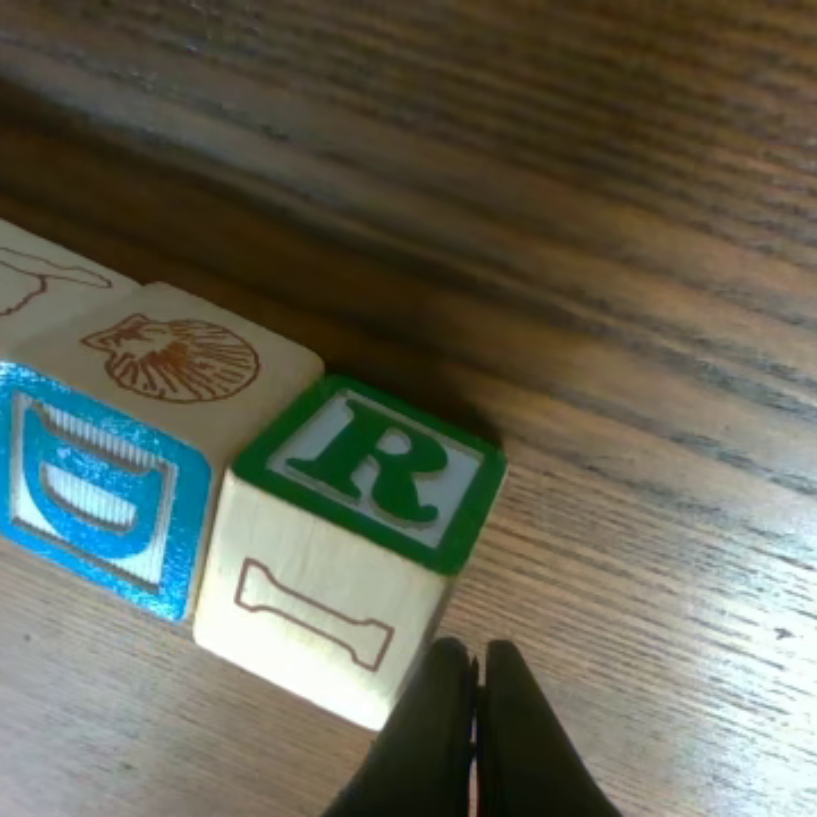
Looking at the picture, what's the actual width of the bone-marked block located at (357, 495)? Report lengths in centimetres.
approximately 2.8 cm
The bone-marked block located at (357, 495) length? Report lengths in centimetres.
approximately 4.1 cm
